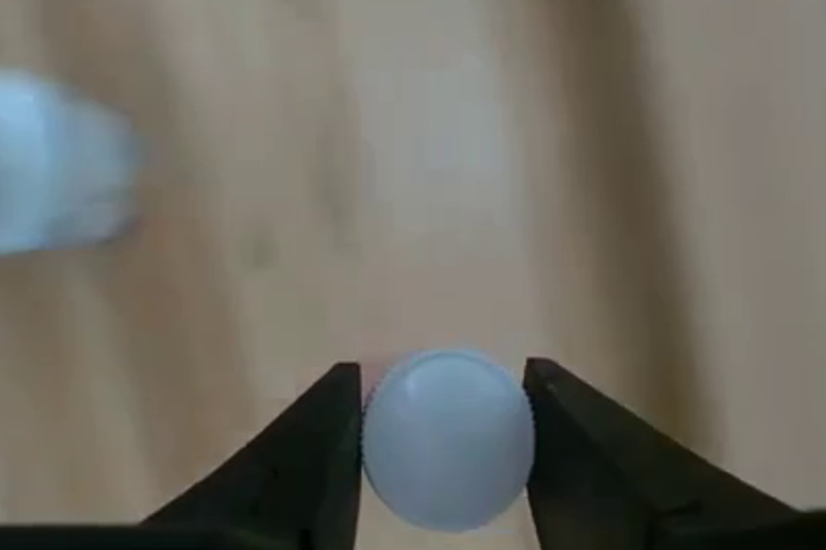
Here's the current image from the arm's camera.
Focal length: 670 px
How far back from the lens is the white cap seen at (x=448, y=442)?
Options: 3.6 inches | 7.2 inches | 14.2 inches | 28.0 inches
3.6 inches
Measure the width of the white cap seen at (x=448, y=442) from the image.
Options: 1.6 inches | 0.9 inches | 4.9 inches | 2.8 inches
0.9 inches
